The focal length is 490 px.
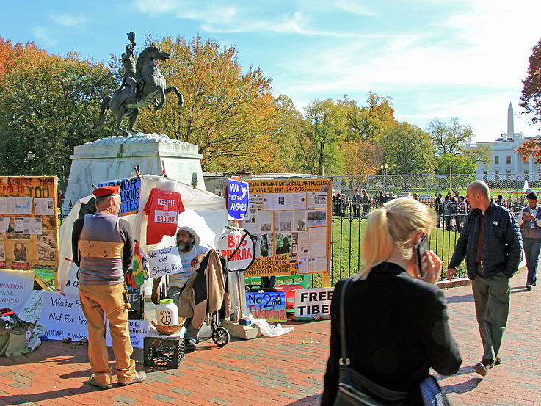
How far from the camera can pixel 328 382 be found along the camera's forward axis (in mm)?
2164

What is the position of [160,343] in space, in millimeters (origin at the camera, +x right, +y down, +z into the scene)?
(-1160, 1477, 5117)

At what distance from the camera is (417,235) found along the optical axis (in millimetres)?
2163

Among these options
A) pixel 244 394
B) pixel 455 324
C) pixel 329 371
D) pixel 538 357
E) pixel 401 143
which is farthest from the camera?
pixel 401 143

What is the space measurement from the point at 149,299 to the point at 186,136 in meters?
21.1

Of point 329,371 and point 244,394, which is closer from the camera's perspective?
point 329,371

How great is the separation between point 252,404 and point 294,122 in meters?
45.7

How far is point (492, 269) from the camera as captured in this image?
4871mm

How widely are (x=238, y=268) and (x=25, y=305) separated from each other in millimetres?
3047

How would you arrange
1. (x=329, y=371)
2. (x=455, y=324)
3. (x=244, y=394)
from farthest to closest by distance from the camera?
(x=455, y=324), (x=244, y=394), (x=329, y=371)

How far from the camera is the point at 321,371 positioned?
5.03 meters

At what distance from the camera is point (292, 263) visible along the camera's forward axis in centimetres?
723

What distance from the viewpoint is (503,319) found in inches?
191

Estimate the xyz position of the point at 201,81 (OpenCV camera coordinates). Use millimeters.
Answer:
(-3839, -6740, 27037)

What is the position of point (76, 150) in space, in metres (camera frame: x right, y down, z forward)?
(-4.08, -1.10, 10.22)

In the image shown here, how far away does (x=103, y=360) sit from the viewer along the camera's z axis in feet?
14.9

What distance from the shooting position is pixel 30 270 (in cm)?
699

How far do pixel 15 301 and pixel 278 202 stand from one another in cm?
400

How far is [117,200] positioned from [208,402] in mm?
2038

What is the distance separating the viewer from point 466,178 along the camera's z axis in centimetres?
2537

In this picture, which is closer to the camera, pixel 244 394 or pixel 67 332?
pixel 244 394

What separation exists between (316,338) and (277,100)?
44197 millimetres

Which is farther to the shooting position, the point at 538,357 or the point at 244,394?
the point at 538,357
